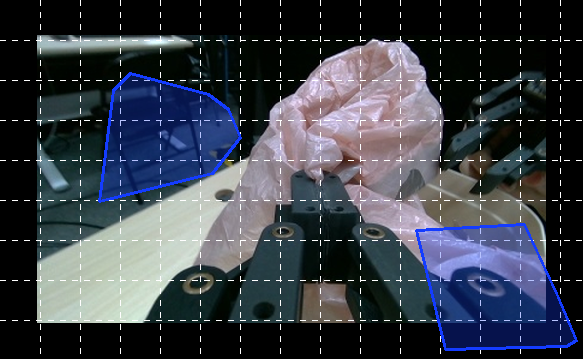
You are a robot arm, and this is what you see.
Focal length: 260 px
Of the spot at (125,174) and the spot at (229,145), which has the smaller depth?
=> The spot at (125,174).
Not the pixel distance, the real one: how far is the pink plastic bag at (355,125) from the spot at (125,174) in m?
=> 1.88 metres.
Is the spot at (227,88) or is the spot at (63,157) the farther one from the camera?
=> The spot at (227,88).
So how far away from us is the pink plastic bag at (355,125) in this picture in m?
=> 0.12 metres.
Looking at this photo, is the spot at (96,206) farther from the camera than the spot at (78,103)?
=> No.
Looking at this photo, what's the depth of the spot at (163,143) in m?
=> 1.98 metres.
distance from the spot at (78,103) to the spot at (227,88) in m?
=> 1.22 metres.
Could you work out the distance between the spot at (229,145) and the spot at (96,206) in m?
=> 0.97 metres.
